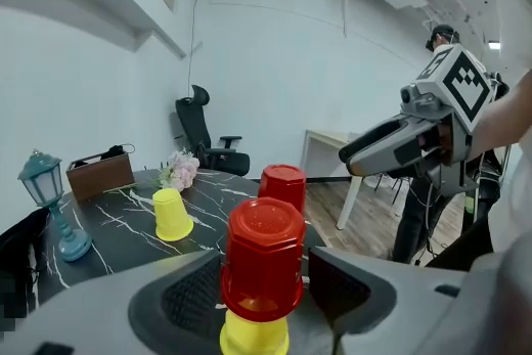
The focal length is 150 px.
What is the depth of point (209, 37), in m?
1.195
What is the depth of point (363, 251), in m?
1.094
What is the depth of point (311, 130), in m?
1.764
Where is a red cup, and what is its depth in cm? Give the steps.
Location: (283, 182)
Edge pixels: (261, 181), (305, 191)
Apparent span = sqrt((305 - 261)**2 + (191 - 181)**2) = 45 px
Real span ~ 4.7 cm
Depth = focal length * real span / apparent span = 150 * 4.7 / 45 = 15.7 cm
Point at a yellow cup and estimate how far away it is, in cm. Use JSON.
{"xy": [174, 222], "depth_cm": 24.2}
